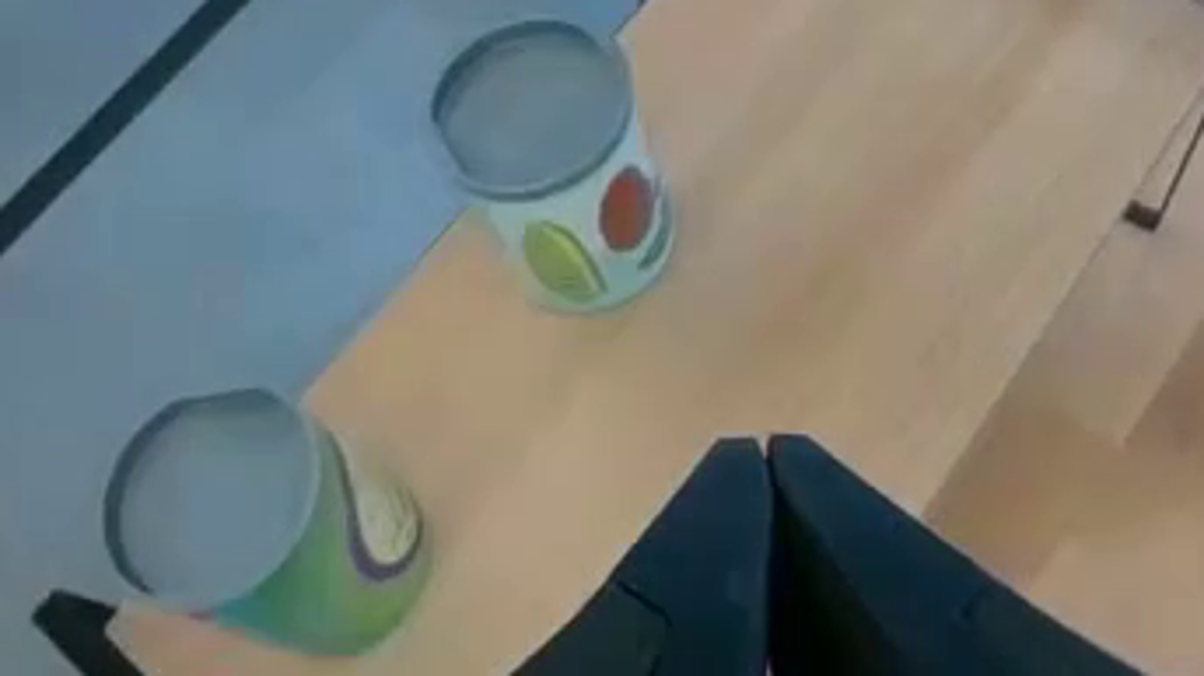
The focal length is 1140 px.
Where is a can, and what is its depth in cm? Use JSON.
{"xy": [540, 131], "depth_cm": 33.4}
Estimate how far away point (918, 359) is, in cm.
36.7
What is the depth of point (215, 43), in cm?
185.6
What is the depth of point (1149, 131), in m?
0.389
